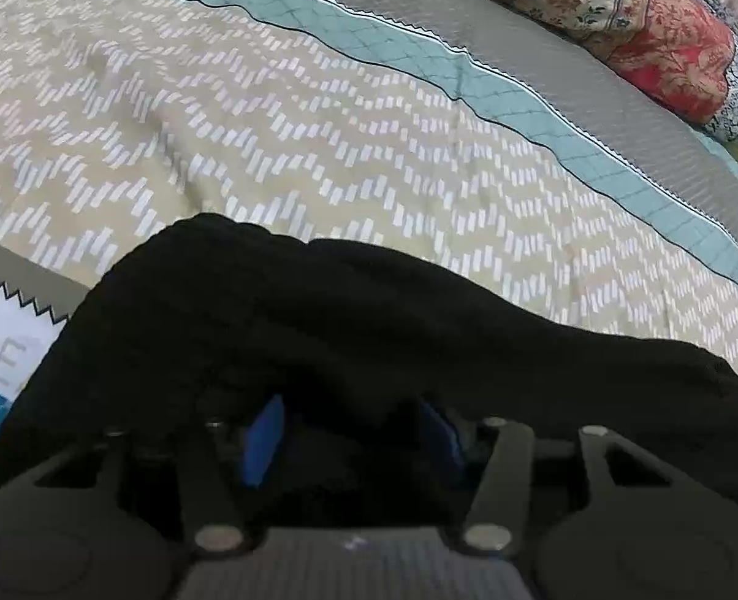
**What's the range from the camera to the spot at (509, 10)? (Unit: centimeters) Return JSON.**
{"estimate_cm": 47.0}

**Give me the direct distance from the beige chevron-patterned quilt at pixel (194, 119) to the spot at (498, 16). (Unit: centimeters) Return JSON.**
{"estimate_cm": 41.1}

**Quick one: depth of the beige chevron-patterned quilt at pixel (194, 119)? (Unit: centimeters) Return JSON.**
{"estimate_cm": 21.8}

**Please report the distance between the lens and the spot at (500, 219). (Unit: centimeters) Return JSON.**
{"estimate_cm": 28.1}

